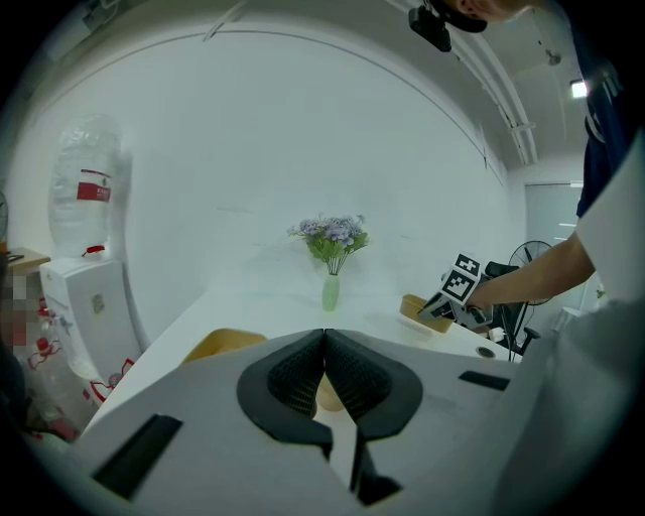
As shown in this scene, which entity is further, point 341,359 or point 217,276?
point 217,276

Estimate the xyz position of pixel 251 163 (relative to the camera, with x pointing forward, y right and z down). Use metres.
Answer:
(0.479, -0.261, -0.342)

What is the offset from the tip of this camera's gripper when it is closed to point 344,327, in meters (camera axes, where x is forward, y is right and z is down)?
(0.310, 0.055, 0.152)

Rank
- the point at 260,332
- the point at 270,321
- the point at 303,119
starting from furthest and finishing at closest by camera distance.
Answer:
the point at 303,119
the point at 270,321
the point at 260,332

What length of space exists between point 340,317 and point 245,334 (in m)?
0.306

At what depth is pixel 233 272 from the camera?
51.8cm

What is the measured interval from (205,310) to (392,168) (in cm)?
95.1

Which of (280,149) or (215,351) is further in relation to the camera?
(280,149)

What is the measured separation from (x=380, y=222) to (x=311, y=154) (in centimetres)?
41.7

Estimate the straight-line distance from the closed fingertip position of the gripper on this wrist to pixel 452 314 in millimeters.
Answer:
376

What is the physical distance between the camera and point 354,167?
1.958 feet

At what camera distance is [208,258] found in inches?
19.00

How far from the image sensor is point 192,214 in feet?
1.454

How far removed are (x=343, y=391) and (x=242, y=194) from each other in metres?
0.596

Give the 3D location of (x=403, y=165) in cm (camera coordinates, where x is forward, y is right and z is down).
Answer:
(67.5, 42.3, -47.8)

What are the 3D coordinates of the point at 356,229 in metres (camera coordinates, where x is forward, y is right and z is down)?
(0.455, 0.102, -0.084)

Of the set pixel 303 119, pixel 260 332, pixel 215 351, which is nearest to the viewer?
pixel 215 351

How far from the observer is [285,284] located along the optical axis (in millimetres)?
583

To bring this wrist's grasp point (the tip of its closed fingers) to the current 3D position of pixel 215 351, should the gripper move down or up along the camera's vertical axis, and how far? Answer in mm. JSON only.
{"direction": "down", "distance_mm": 126}

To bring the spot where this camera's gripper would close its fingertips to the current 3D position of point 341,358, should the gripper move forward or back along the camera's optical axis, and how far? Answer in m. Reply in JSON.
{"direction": "back", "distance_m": 0.027}

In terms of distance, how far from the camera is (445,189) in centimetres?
80.6

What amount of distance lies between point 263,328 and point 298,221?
384 millimetres

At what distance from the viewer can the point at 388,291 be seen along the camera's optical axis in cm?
74.7

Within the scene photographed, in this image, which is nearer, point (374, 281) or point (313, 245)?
point (313, 245)

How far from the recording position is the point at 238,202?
1.601 feet

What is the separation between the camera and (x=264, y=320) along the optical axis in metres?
0.388

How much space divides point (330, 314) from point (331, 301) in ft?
0.150
